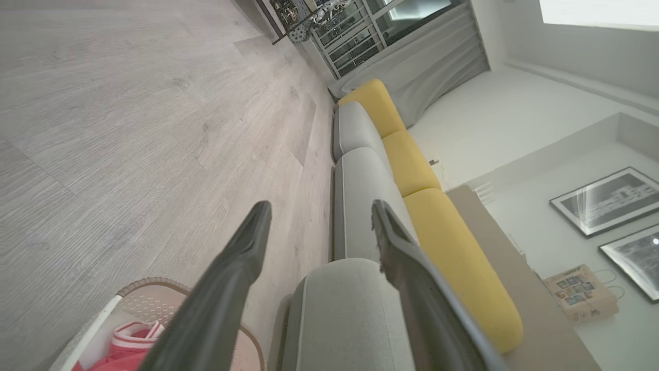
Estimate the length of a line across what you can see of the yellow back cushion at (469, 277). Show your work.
True size ≈ 113.6 cm
Opposite edges: (416, 192), (514, 347)
Apparent size = √((514 − 416)² + (347 − 192)²) = 183 px
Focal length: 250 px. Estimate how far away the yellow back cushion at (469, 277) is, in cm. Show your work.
Distance from the camera = focal length × true size ÷ apparent size = 250 × 113.6 ÷ 183 = 155.2 cm
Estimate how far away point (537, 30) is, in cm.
264.5
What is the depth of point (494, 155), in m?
2.31
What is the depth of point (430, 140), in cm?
303.9
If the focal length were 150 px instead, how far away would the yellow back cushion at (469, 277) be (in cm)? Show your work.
Distance from the camera = focal length × true size ÷ apparent size = 150 × 113.6 ÷ 183 = 93.1 cm
